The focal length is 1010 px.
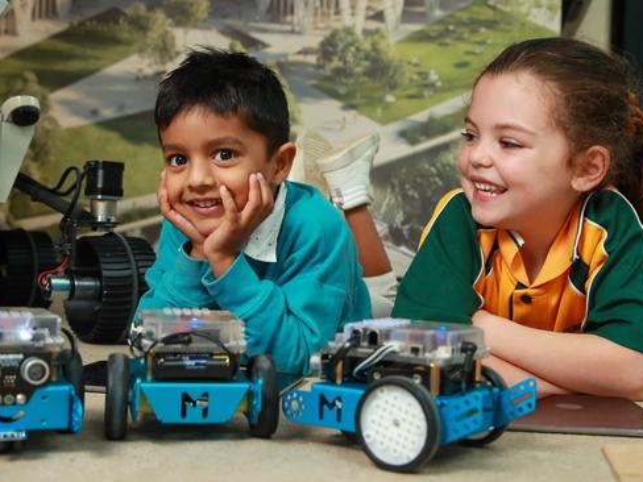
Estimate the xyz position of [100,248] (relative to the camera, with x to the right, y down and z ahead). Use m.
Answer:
(-0.40, 0.01, 1.83)

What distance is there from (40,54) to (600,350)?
9.60 ft

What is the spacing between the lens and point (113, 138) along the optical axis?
3.72 metres

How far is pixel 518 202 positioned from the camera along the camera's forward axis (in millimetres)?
1341

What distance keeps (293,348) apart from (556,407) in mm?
340

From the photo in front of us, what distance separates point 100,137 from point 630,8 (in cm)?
218

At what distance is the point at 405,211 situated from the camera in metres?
3.76

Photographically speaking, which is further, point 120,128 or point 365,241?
point 120,128

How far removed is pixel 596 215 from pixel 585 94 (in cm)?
17

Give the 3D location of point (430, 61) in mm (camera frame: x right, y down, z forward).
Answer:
(404, -668, 3771)

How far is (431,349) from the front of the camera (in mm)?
968

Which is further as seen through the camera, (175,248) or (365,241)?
(365,241)

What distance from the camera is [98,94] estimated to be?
12.2 ft

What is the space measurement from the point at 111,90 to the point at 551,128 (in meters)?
2.66

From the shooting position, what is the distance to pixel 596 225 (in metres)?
1.37

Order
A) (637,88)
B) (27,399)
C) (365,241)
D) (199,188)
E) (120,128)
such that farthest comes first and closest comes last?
(120,128)
(365,241)
(637,88)
(199,188)
(27,399)

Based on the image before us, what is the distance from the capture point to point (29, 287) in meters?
2.27

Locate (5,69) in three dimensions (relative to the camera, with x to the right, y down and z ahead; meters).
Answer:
(-1.16, -0.63, 3.72)

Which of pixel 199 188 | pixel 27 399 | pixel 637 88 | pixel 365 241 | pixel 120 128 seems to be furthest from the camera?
pixel 120 128

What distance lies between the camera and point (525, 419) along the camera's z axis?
1.19 meters

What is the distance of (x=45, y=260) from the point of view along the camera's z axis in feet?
7.50

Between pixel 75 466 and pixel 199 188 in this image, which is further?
pixel 199 188

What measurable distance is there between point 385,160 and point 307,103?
14.0 inches
